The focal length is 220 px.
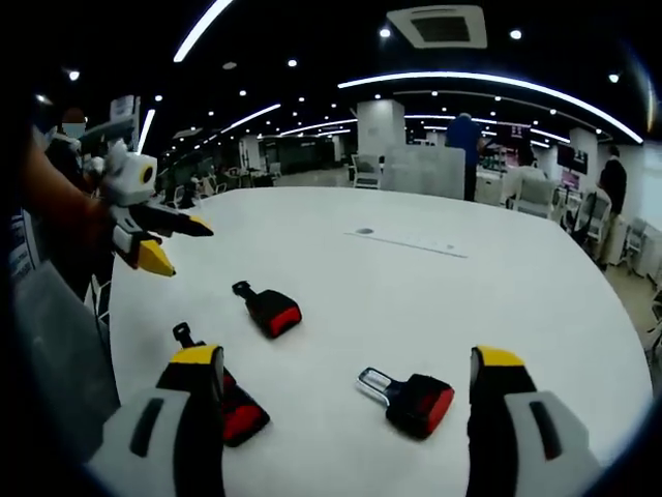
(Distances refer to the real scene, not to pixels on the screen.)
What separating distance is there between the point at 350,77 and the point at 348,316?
16.057ft

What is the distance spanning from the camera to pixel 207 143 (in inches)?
195.54

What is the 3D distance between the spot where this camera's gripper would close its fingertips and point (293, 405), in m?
0.10

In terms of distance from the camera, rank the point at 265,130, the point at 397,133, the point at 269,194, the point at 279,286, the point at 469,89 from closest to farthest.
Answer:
the point at 279,286, the point at 269,194, the point at 469,89, the point at 397,133, the point at 265,130

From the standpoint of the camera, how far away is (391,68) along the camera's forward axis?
2.98 m

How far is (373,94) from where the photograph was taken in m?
4.17

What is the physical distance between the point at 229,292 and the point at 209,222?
58.8 centimetres

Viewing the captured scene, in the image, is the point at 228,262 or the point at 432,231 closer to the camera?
the point at 228,262

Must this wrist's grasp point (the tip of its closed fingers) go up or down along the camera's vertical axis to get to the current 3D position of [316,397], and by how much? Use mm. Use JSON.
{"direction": "down", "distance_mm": 70}

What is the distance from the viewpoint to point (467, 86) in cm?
298.7

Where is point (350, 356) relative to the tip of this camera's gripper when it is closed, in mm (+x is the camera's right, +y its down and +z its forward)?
(8, 47, 89)

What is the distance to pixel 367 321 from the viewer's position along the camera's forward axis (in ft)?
0.86

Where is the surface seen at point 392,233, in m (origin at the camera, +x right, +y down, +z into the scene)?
(0.134, -0.051, 0.527)

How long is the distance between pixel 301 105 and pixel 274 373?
20.368 ft

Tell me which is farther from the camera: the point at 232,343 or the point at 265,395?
the point at 232,343

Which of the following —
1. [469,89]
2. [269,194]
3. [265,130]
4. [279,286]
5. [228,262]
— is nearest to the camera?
[279,286]

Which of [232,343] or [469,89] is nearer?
[232,343]

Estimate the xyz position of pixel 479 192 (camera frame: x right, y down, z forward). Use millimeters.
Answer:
(1654, -726, 2108)

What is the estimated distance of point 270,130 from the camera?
18.280 feet

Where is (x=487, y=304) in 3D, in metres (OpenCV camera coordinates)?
(0.220, 0.075, 0.262)

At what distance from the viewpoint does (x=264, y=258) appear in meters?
0.44

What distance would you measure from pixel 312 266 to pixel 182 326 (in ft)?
0.82

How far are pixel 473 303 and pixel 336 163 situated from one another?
5.94 metres

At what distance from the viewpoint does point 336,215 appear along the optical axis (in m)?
0.69

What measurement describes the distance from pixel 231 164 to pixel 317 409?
645.6 cm

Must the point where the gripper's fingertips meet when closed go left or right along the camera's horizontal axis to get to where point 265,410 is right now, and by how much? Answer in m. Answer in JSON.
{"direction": "left", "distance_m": 0.071}

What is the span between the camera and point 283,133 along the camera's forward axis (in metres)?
5.62
